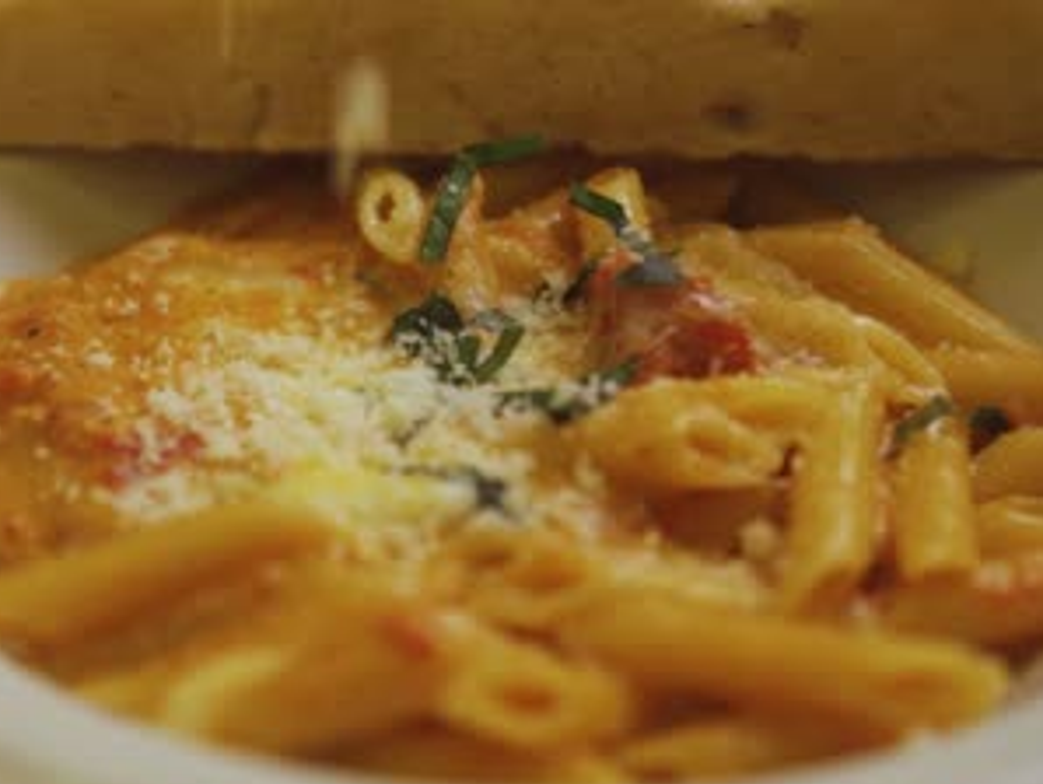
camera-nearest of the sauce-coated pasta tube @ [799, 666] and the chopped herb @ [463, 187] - the sauce-coated pasta tube
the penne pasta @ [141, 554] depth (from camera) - 339 mm
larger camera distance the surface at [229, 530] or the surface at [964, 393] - the surface at [964, 393]
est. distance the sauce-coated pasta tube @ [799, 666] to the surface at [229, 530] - 67 mm
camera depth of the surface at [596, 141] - 430 mm
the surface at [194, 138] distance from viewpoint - 431 mm
